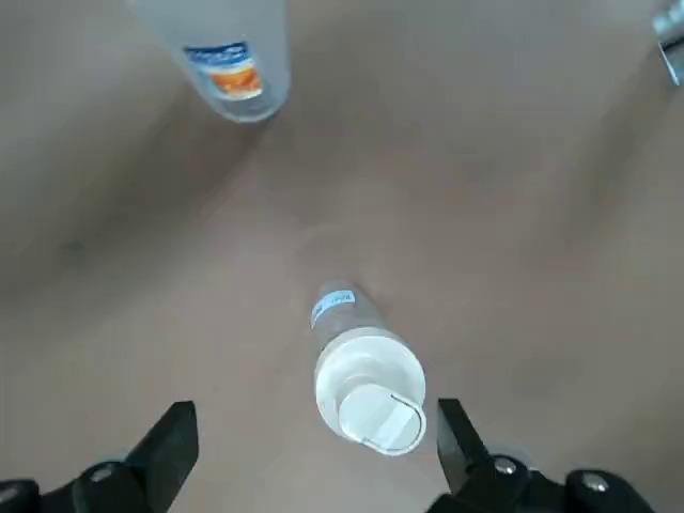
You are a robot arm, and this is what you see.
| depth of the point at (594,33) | 44 cm. |
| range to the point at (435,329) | 45 cm. |
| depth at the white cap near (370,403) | 19 cm. |
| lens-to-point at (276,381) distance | 44 cm. |
